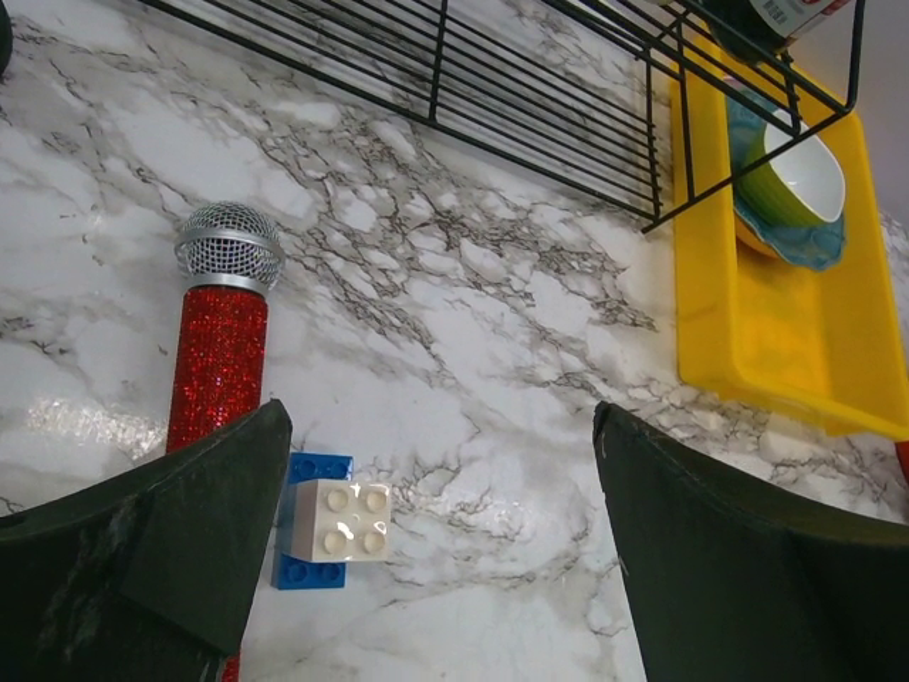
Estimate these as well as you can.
Aligning the TCP with the blue brick @ [300, 571] requires a shift to the left.
To grasp the white brick @ [343, 519], the jaws have to slide left.
The estimated depth of the white brick @ [343, 519] from the camera is 220 mm.
The axial distance from the jaws to the blue brick @ [300, 571] is 6 mm.
